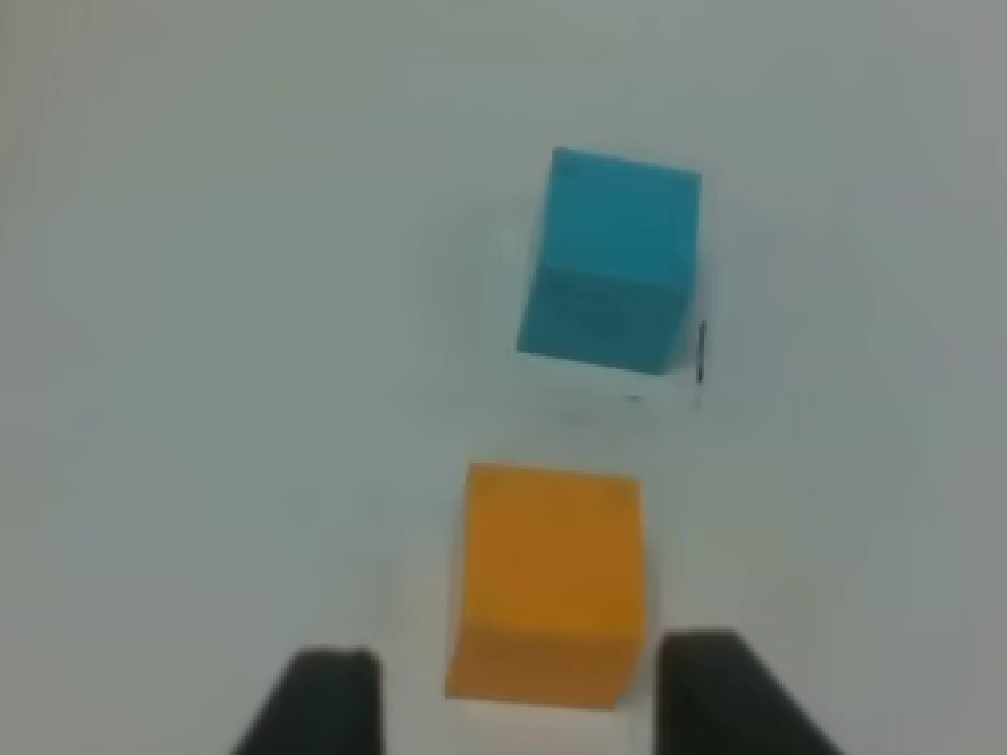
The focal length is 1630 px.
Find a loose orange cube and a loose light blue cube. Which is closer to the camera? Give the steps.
Loose orange cube: pixel (550, 587), depth ≈ 35.0 cm
Loose light blue cube: pixel (611, 261), depth ≈ 41.1 cm
Compare the depths: 35.0 < 41.1
Answer: loose orange cube
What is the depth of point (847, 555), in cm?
41.3
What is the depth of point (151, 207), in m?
0.456
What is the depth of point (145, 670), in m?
0.370
